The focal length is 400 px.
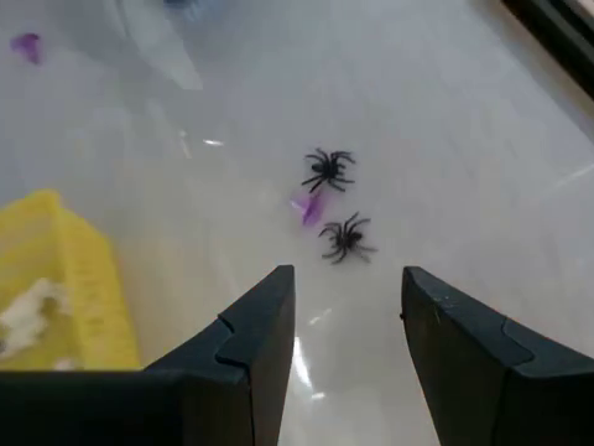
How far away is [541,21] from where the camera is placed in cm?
23.0

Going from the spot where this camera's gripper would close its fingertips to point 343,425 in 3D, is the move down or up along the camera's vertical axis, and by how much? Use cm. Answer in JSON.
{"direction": "down", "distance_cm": 8.8}

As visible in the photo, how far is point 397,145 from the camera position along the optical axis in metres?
0.240

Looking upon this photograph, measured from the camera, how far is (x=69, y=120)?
1.012 ft

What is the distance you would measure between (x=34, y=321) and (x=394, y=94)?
26.4 cm

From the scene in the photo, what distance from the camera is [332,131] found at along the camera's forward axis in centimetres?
25.3

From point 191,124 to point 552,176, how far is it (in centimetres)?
22.8

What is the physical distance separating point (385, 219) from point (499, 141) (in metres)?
0.080

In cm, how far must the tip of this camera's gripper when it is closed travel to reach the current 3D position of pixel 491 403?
4.9

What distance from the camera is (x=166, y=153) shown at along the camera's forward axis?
280 mm

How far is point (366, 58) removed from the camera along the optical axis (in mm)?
260

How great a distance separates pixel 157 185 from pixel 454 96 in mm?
199

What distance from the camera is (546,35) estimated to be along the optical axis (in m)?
0.230

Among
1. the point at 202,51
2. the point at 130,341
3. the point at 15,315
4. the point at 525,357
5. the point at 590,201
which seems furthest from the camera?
the point at 202,51

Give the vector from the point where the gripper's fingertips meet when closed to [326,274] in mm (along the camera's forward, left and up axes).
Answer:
(123, 0, -11)

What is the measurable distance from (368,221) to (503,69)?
0.124 m

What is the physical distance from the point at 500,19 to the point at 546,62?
41 mm

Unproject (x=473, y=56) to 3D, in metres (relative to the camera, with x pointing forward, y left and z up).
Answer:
(0.242, -0.109, 0.103)

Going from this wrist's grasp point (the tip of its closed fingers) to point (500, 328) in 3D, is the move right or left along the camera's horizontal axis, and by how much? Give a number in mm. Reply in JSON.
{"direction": "right", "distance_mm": 20}

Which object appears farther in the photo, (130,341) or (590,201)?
(130,341)

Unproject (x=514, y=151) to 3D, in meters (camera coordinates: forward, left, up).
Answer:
(0.221, -0.124, 0.041)

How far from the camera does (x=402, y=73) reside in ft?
0.823

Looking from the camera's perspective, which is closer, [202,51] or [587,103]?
[587,103]

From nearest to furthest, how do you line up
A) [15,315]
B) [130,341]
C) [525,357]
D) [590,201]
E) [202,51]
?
[525,357] < [590,201] < [130,341] < [15,315] < [202,51]

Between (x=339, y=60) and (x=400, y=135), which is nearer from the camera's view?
(x=400, y=135)

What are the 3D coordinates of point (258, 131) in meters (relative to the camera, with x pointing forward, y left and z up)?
(0.266, 0.025, 0.060)

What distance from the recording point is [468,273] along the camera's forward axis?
21.2cm
